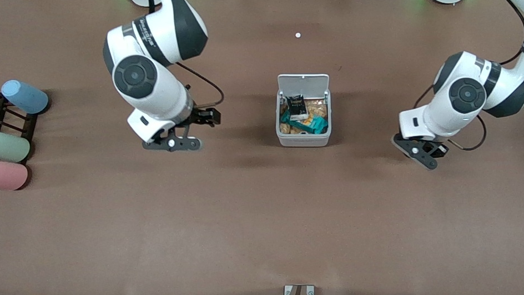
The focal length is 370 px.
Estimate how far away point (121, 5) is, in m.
1.311
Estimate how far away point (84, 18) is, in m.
1.293
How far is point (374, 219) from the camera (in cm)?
103.0
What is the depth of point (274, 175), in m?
1.082
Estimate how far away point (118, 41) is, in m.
0.625
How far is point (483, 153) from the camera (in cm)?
109.0
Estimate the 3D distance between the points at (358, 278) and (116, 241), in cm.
67.6
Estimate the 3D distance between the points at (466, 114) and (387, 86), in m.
0.498
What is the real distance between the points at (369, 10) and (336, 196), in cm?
65.7
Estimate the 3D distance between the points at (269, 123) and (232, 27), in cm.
38.2
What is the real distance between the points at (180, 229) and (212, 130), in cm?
30.2
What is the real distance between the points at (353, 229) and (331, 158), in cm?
21.1
